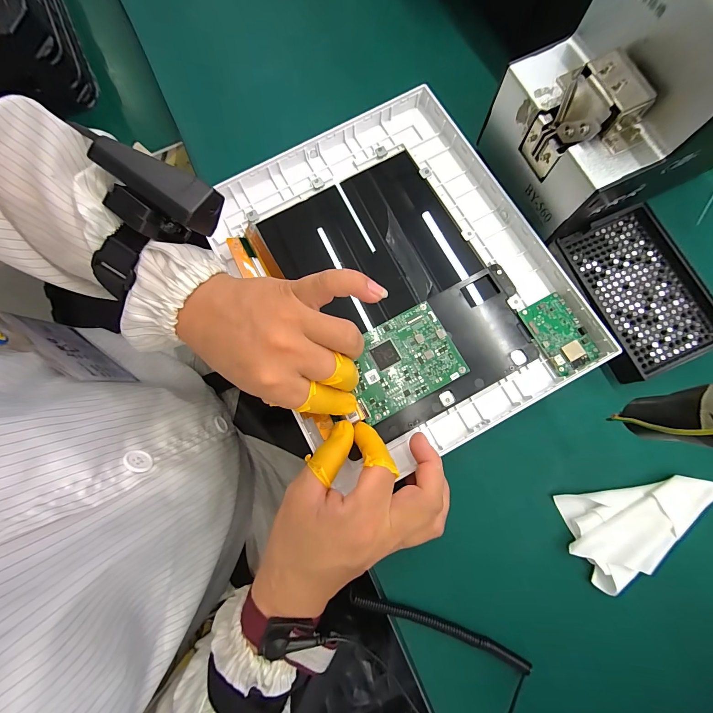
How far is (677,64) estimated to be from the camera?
0.197m

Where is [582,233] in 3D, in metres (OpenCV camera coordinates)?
(0.205, -0.111, 0.285)

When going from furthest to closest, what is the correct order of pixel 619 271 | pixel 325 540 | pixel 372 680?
pixel 372 680
pixel 619 271
pixel 325 540

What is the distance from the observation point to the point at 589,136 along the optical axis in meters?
0.222

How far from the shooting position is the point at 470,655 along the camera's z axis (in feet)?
0.810

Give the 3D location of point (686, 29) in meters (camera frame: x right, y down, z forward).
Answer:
(0.196, -0.195, 0.187)

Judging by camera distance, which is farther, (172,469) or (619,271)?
(619,271)

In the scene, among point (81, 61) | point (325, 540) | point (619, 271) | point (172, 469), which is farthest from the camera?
point (81, 61)

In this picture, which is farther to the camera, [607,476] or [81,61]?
[81,61]

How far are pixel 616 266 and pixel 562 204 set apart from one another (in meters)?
0.083

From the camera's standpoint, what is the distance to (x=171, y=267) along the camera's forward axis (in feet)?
0.642

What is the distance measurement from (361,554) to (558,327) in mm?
234

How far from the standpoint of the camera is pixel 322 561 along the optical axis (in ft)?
0.628

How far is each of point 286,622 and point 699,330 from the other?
0.392m

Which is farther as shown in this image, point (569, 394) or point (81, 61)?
point (81, 61)

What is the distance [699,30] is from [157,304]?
36.0 cm

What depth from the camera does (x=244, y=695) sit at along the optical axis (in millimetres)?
200

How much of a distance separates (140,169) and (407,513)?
10.45 inches

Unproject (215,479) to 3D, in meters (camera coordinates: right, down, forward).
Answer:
(-0.125, 0.110, 0.280)

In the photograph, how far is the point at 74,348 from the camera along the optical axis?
0.924 feet

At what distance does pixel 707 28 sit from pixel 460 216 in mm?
163

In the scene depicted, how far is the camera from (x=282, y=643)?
0.637 feet

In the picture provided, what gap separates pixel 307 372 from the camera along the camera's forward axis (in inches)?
7.56
